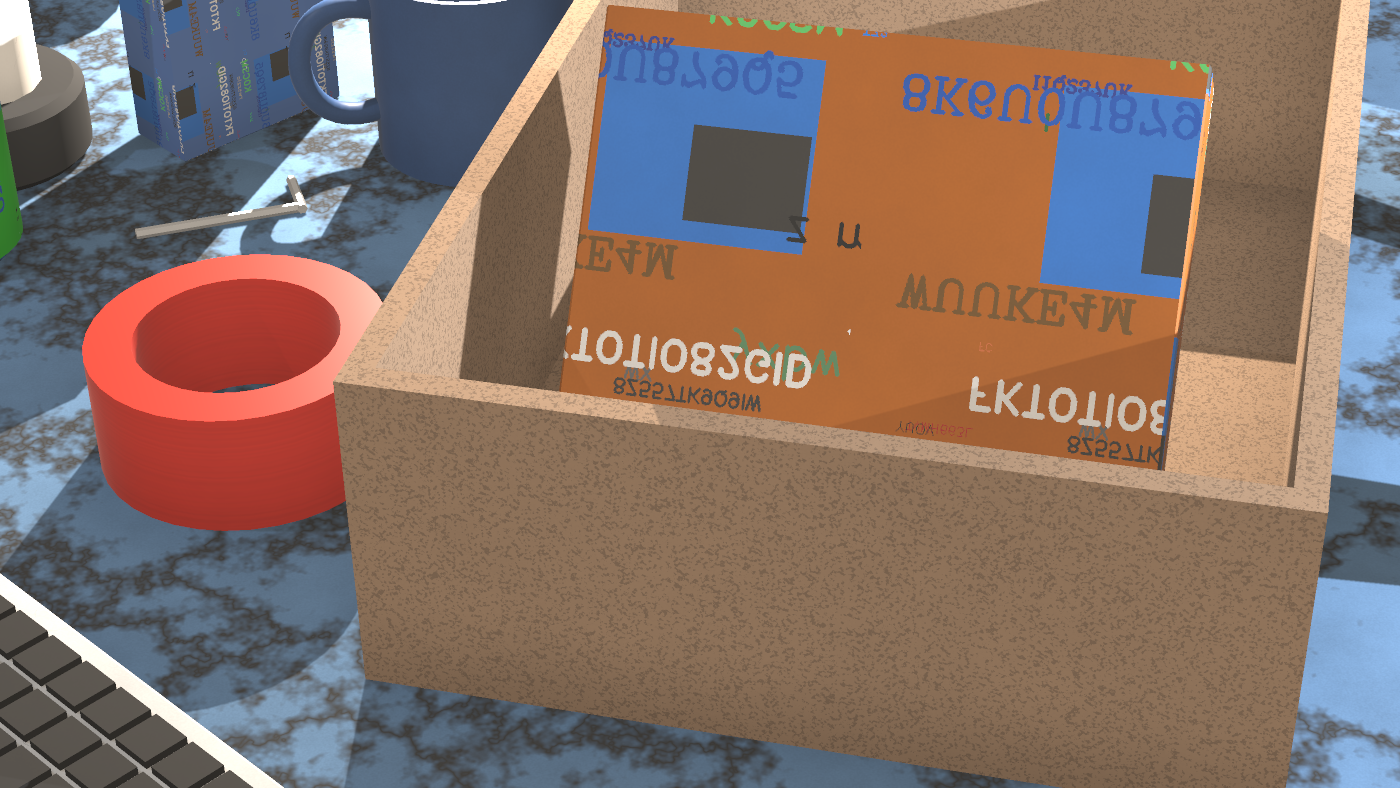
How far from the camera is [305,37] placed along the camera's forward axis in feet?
3.706

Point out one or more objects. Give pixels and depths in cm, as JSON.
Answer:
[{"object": "hex key", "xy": [230, 217], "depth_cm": 112.4}, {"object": "box", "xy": [889, 233], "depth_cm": 87.5}]

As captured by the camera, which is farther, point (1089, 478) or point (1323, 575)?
point (1323, 575)

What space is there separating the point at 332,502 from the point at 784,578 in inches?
8.48

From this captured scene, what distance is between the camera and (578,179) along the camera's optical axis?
40.52 inches

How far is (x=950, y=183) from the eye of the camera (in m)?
0.871

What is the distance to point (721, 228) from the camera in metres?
0.886

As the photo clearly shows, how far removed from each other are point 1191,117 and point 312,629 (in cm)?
34.0

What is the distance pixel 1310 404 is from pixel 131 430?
0.409 m

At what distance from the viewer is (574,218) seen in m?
1.031

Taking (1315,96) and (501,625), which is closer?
(501,625)

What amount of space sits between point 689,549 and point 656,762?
0.251 ft

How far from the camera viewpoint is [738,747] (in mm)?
852

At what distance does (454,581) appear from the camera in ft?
2.781

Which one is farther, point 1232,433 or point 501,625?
point 1232,433

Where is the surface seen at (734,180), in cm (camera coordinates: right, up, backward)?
(1.2, 7.1, -88.5)

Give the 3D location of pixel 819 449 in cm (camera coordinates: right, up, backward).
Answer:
(3.5, -1.6, -78.4)

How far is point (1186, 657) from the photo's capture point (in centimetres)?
79.4
